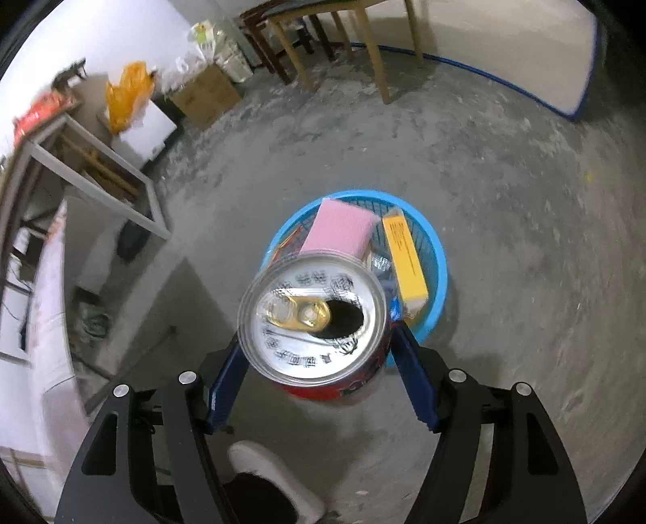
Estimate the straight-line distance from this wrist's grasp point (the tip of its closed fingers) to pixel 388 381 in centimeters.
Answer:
38.9

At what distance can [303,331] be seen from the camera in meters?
0.093

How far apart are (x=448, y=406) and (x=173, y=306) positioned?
84.3 cm

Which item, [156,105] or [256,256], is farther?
[156,105]

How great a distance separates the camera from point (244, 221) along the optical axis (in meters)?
0.709

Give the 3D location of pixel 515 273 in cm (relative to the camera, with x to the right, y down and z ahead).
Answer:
(41.4, 1.4, 40.5)

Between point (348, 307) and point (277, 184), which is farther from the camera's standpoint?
point (277, 184)

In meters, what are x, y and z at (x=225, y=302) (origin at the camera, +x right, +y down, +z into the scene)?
(-0.258, 0.100, 0.639)

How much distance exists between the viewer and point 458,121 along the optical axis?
0.565 meters

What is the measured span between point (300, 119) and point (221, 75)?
0.578m

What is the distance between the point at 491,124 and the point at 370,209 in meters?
0.586

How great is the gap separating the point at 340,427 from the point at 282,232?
0.407 meters

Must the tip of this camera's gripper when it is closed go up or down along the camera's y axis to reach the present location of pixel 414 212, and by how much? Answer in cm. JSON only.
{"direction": "up", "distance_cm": 10.7}

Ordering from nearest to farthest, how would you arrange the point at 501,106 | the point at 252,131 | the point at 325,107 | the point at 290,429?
the point at 290,429 < the point at 501,106 < the point at 325,107 < the point at 252,131

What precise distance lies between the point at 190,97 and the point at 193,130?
0.267m

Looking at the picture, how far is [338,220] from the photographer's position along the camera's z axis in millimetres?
315

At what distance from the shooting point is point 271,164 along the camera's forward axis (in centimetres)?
75.4

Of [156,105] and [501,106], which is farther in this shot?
[156,105]

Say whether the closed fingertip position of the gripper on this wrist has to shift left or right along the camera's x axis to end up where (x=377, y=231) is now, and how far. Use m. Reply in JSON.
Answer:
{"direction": "right", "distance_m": 0.074}

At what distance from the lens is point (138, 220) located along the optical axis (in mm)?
705

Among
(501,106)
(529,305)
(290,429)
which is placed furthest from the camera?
(501,106)

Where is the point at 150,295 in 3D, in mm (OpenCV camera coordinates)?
(-643, 110, 781)

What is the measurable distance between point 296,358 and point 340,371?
1.7 centimetres

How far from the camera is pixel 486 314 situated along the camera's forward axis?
0.408 m

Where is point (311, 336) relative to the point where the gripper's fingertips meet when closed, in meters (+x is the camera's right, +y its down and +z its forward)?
(-0.004, -0.010, -0.038)

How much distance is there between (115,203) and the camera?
60.5 cm

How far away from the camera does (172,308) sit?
0.712 meters
